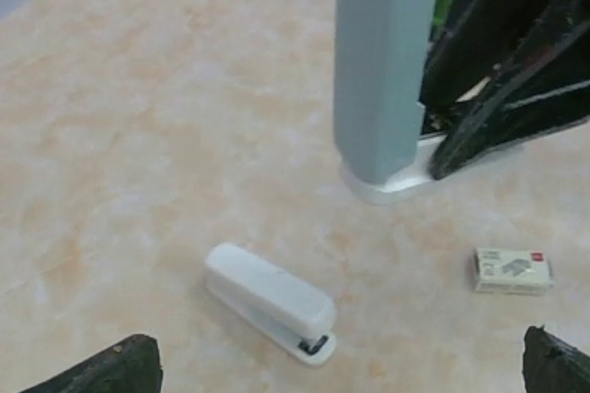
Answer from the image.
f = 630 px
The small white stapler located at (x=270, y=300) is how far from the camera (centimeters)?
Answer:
39.7 centimeters, roughly.
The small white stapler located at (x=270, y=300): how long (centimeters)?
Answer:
I'd guess 10.7 centimeters.
